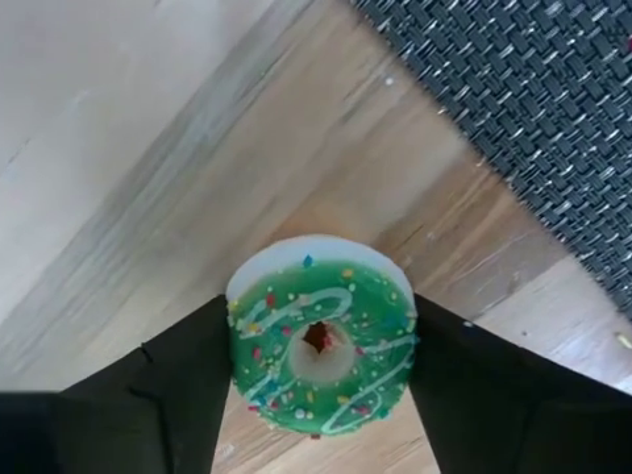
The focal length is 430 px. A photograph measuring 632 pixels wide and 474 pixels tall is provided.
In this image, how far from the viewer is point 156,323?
0.108m

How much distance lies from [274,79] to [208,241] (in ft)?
0.127

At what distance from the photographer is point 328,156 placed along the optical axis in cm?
8.8

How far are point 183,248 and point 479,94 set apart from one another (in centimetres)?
7.0

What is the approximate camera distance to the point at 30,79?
3.16 inches

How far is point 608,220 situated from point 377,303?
0.174 ft

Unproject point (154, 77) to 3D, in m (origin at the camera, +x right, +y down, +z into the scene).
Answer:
(-0.031, -0.031, 0.081)

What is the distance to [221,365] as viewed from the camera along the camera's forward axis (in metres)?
0.088

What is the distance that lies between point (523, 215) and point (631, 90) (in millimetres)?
29

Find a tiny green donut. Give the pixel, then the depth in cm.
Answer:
[320, 348], 10.0 cm

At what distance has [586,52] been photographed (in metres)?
0.080

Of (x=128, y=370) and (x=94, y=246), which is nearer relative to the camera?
(x=128, y=370)

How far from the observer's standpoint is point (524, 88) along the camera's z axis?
8.3cm

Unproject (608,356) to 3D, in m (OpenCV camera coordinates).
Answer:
(0.074, 0.030, 0.112)

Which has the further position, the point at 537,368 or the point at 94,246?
the point at 94,246

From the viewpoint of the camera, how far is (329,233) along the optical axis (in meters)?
0.096

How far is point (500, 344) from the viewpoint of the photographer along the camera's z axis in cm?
7.9
